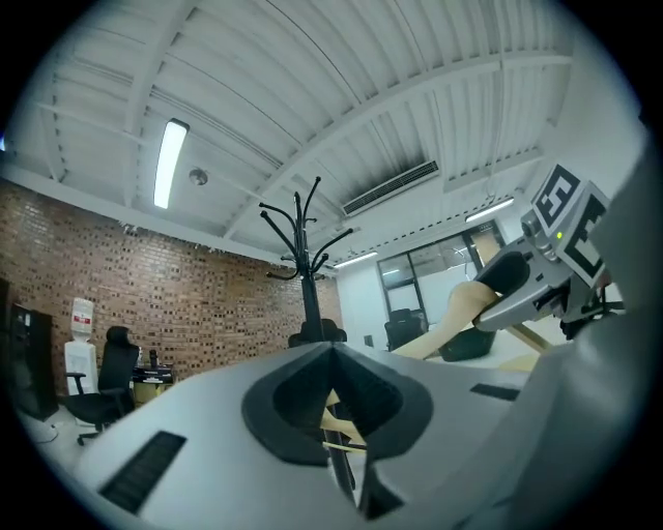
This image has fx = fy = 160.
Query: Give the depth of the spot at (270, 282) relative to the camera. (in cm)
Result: 353.7cm or so.
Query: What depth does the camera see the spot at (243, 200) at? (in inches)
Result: I'd estimate 97.2in.
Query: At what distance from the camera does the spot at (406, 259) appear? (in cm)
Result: It's roughly 505.5cm from the lens.
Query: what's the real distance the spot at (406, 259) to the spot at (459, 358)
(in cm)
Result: I'd say 337.3cm.
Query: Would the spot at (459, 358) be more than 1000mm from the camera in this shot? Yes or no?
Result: Yes
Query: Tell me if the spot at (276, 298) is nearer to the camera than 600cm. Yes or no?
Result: Yes
